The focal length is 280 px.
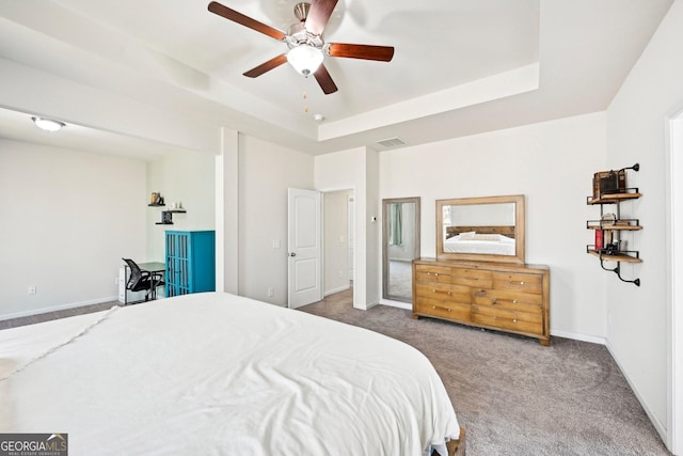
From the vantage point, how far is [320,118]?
377 centimetres

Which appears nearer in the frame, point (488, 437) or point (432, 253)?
point (488, 437)

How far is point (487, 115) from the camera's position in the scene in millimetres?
3172

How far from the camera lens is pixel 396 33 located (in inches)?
85.4

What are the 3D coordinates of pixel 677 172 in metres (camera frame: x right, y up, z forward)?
(1.97, 0.32, 1.63)

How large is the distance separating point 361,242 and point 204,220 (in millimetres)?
2499

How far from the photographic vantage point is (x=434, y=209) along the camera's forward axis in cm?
419

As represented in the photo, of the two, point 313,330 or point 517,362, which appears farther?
point 517,362

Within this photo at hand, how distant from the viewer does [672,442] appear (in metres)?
1.62

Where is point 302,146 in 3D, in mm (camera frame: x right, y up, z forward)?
(-621, 1292, 4445)

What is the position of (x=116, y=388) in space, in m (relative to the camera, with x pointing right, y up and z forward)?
(-0.83, -0.59, 1.04)

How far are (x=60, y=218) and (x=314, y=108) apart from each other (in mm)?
4551

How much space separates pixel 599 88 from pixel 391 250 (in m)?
3.08

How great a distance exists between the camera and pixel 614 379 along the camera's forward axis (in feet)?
7.87

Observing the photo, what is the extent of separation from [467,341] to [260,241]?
3.01 m

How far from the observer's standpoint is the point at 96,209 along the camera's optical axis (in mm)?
4895

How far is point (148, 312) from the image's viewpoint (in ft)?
6.37

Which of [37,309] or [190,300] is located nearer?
[190,300]

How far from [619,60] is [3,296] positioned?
7594 mm

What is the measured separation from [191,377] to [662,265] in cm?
276

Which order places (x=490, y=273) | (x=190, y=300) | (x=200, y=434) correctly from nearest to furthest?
(x=200, y=434) < (x=190, y=300) < (x=490, y=273)

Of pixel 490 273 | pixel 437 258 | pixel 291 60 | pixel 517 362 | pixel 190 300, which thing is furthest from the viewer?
pixel 437 258

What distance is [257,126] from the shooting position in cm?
351
